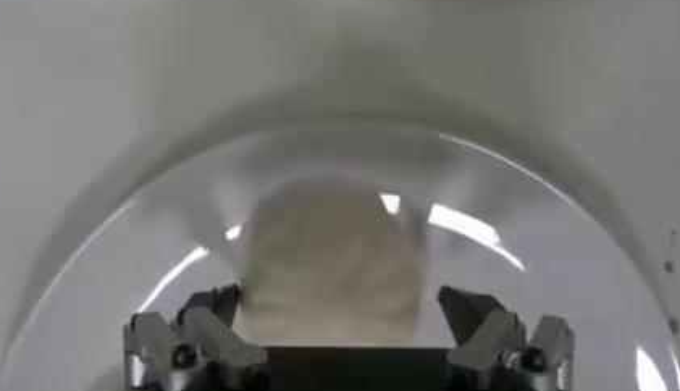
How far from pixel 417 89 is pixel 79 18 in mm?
165

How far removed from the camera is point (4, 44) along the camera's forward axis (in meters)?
0.24

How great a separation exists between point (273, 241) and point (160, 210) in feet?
0.17

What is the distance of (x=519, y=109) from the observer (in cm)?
26.3

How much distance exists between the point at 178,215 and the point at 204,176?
21 millimetres

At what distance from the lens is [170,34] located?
24.5 cm

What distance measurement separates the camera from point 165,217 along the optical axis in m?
0.23

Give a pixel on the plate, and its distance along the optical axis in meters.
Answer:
[118,244], 0.225 meters

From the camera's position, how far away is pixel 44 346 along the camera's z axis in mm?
224

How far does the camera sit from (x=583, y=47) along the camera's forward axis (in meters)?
0.27

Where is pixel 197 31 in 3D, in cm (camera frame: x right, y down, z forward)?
(-6.8, -7.8, 24.6)

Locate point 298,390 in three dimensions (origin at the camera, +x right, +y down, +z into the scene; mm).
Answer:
(-12, 54, 149)

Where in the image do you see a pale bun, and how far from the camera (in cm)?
(327, 269), 26.0 cm

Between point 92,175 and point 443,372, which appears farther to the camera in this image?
point 92,175

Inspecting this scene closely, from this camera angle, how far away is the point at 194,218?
0.758 feet

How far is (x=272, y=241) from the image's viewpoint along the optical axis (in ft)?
0.80

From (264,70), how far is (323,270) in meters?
0.10

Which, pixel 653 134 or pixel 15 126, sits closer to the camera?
pixel 15 126

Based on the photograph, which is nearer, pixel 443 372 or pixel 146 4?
pixel 443 372
